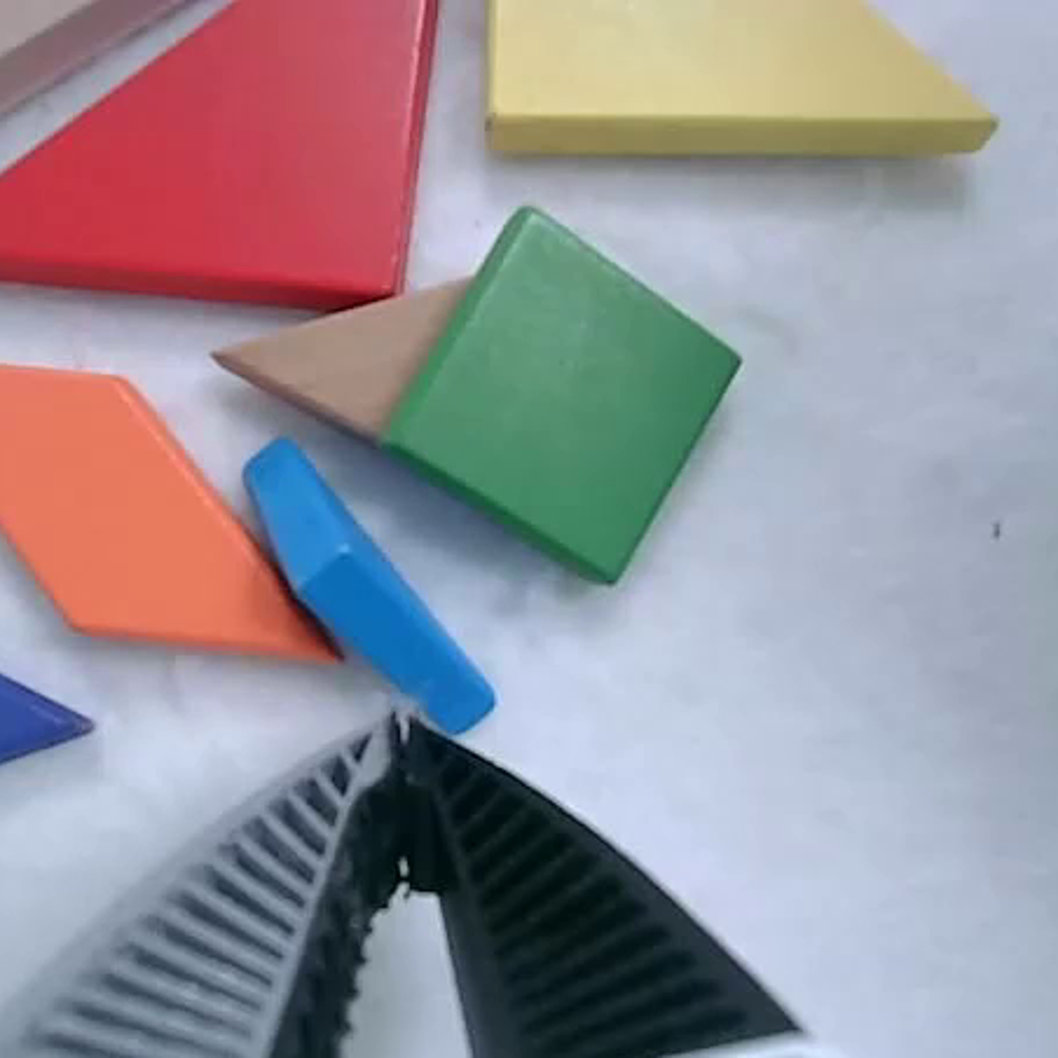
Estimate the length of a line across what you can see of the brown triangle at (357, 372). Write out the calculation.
Physical span ≈ 1.8 cm
Endpoints: (341, 315), (376, 439)
Apparent span = √((376 − 341)² + (439 − 315)²) = 129 px
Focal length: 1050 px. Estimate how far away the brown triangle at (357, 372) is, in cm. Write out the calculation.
Distance = focal length × physical span ÷ apparent span = 1050 × 1.8 ÷ 129 = 14.7 cm
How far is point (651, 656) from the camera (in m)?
0.141
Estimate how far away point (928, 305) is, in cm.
14.7
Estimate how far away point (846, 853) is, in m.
0.135
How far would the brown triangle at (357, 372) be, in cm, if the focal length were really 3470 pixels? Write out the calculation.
Distance = focal length × physical span ÷ apparent span = 3470 × 1.8 ÷ 129 = 48.4 cm
